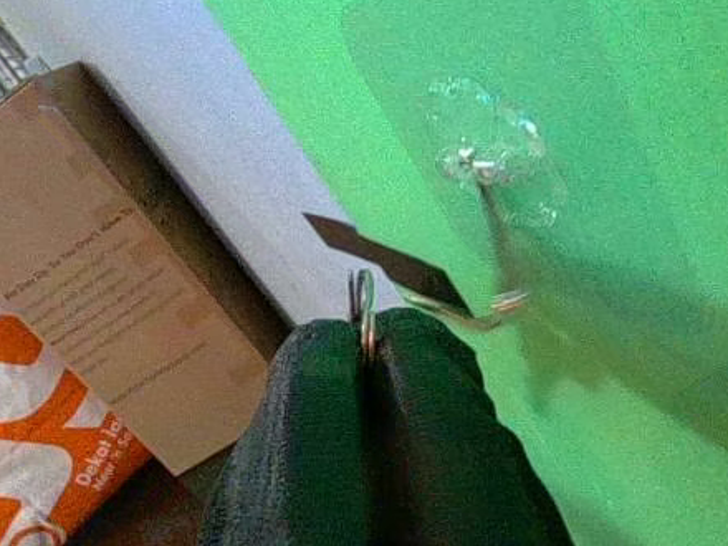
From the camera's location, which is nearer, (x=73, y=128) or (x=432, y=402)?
(x=432, y=402)

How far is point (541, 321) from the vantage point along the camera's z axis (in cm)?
12.6

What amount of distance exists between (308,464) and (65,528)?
2.374ft

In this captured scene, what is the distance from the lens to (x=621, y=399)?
121mm

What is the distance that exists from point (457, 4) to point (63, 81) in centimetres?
56.9

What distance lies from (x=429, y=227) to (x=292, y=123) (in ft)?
0.179

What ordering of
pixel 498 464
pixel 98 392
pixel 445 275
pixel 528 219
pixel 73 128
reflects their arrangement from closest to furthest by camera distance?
pixel 498 464
pixel 528 219
pixel 445 275
pixel 73 128
pixel 98 392

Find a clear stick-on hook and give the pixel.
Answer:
(485, 159)

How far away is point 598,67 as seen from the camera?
2.90 inches

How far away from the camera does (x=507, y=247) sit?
0.118 metres

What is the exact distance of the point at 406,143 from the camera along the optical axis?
12.3 centimetres

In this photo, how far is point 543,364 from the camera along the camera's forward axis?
14.1cm

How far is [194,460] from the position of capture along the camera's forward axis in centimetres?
65.5

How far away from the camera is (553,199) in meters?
0.096

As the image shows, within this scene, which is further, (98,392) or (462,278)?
(98,392)

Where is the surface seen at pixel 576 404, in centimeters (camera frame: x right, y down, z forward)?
(4.3, 2.7, 14.0)

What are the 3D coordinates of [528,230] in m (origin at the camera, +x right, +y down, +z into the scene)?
(0.025, -0.007, 0.107)

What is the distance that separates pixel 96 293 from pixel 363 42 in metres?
0.530

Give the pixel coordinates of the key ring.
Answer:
(363, 292)
